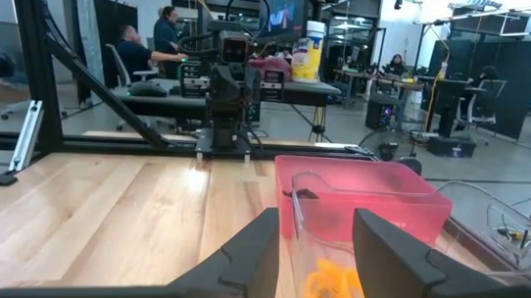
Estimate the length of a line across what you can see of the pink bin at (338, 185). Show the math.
Real size ~ 24.5 cm
Opposite edges: (277, 197), (450, 206)
Apparent size = sqrt((450 - 277)**2 + (206 - 197)**2) = 173 px
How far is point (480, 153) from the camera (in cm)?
435.5
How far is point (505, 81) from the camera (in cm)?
450.2
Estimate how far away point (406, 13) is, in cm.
512.3
